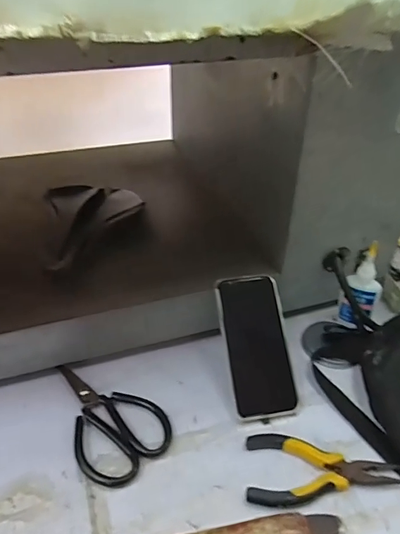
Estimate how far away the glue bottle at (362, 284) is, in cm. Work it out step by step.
Edge pixels: (377, 242), (343, 324)
Real size parallel to the image plane ≈ 11.6 cm
Apparent size = √((377 - 343)² + (324 - 242)²) = 89 px
Focal length ≈ 430 px
Distance from the camera = focal length · real size / apparent size = 430 · 11.6 / 89 = 56.0 cm
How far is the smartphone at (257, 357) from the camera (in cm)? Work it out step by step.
Edge pixels: (244, 276), (271, 418)
Real size parallel to the image plane ≈ 16.9 cm
Apparent size = √((271 - 244)² + (418 - 276)²) = 145 px
Distance from the camera = focal length · real size / apparent size = 430 · 16.9 / 145 = 50.1 cm
